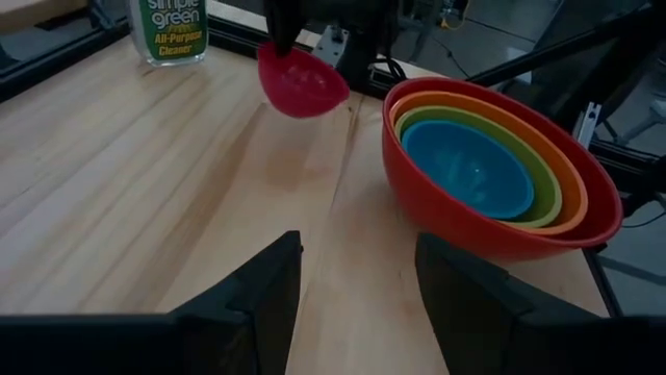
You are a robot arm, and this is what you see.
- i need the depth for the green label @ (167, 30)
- It's roughly 18.4 inches from the lens.
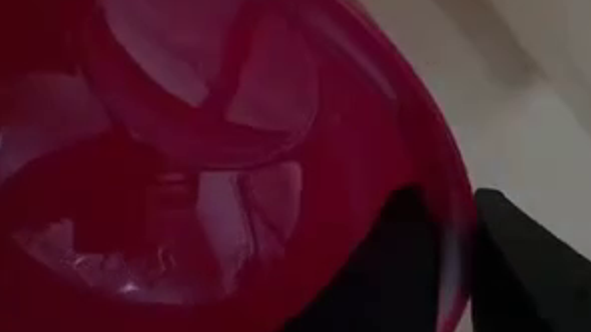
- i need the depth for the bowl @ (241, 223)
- It's roughly 5.4 inches from the lens.
